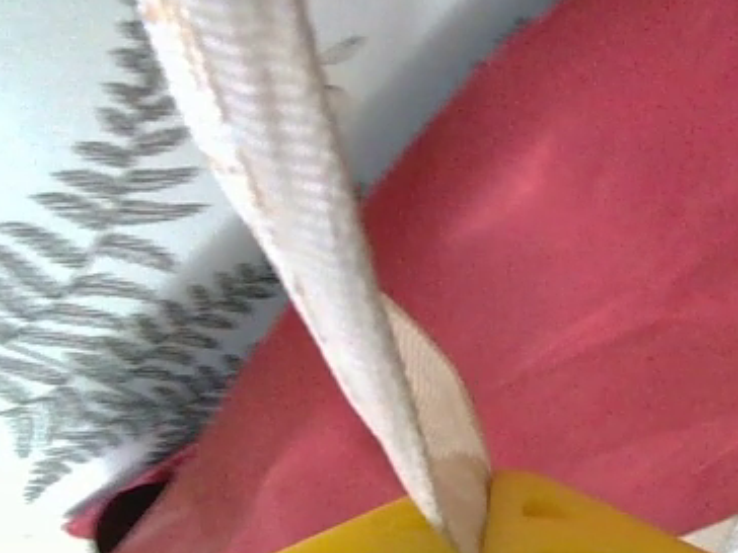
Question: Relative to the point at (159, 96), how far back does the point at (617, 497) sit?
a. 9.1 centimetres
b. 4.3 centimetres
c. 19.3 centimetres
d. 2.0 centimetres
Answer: a.

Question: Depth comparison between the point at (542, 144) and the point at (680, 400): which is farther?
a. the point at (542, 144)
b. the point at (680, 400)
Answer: b.

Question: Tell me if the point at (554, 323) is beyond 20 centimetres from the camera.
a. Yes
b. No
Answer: b.

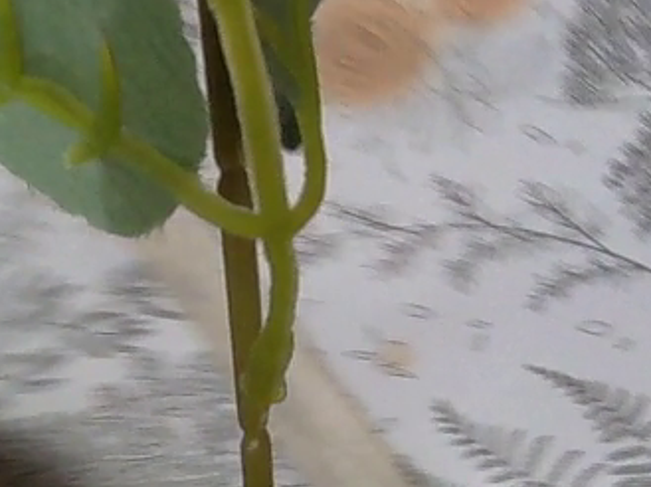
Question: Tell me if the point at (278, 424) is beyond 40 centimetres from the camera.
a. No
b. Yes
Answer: a.

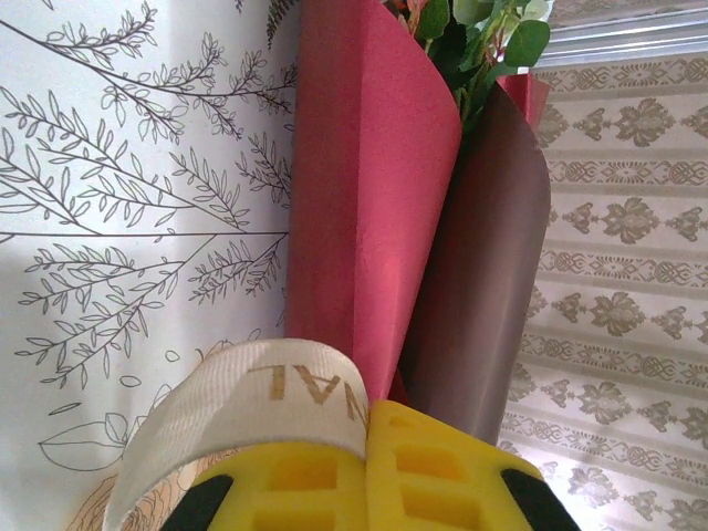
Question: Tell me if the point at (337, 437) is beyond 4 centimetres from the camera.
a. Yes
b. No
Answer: a.

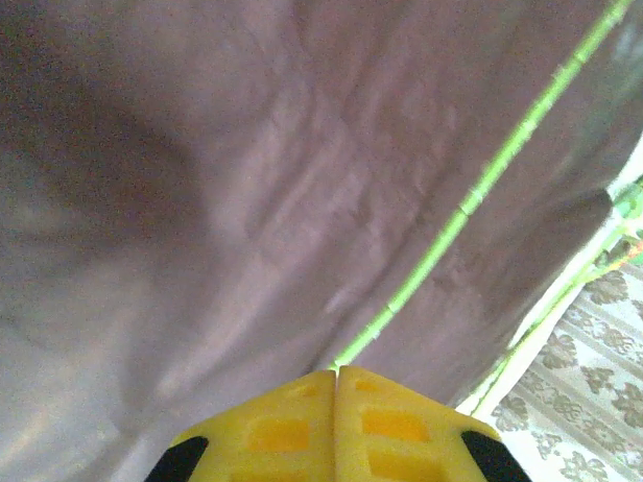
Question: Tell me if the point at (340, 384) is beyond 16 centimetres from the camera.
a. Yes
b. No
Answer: b.

